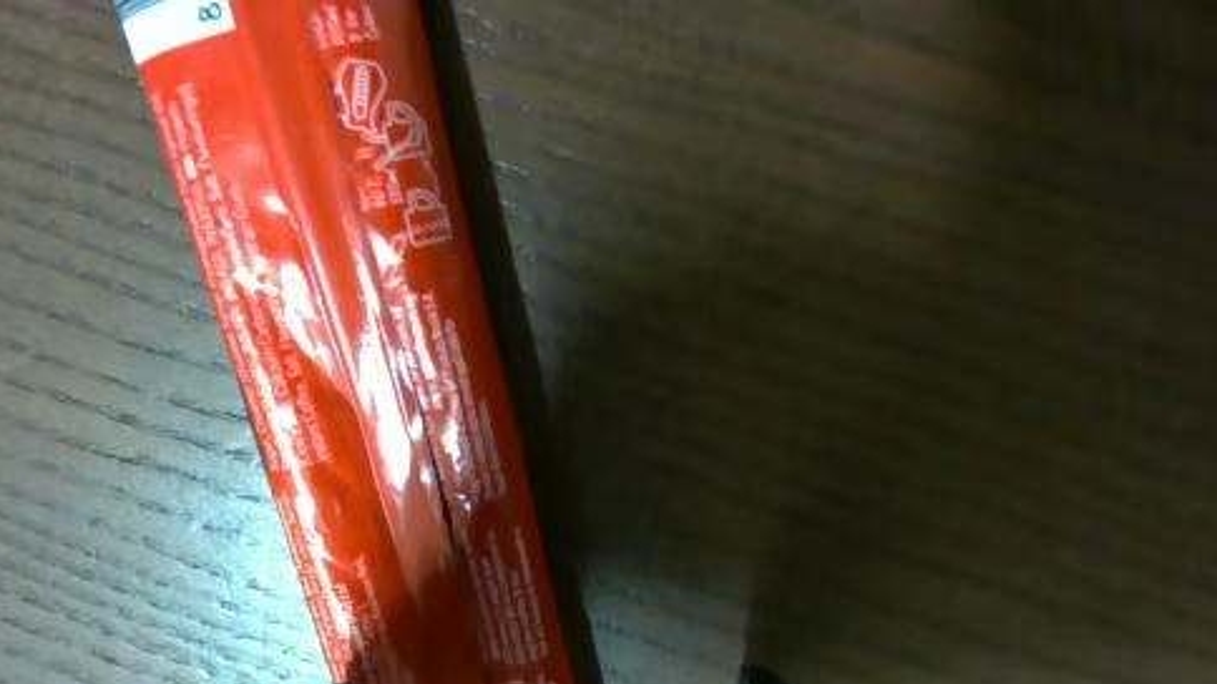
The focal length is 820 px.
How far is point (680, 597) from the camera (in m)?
0.100
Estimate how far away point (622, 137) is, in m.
0.086
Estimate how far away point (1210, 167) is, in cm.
8.0
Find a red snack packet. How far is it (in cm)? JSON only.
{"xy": [290, 79], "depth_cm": 8.0}
